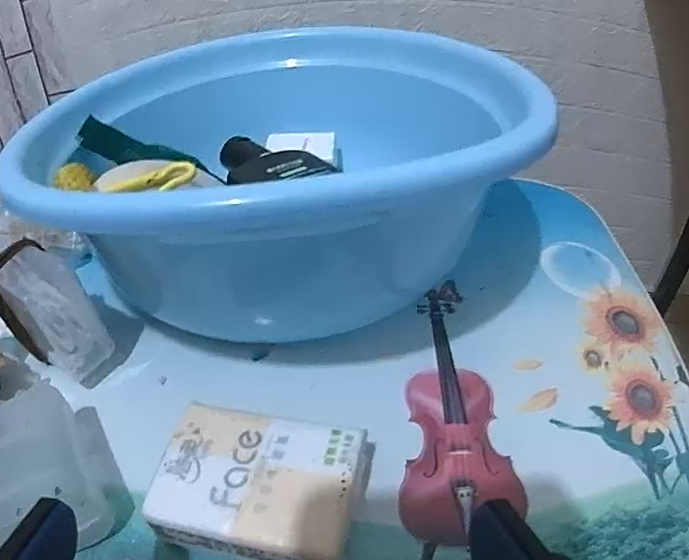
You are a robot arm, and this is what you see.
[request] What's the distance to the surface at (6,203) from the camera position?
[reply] Approx. 14.0 centimetres.
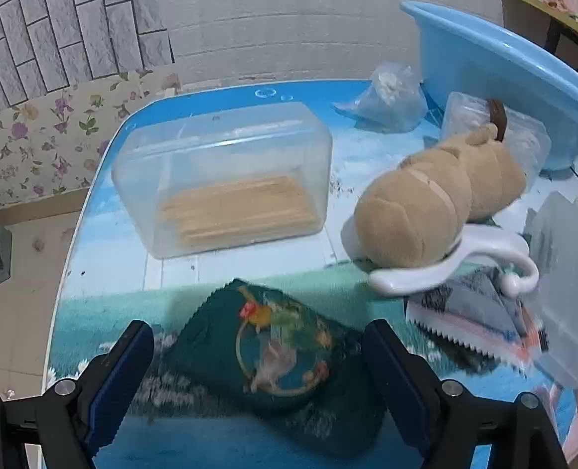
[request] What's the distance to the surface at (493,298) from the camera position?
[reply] Approx. 9.9 centimetres.
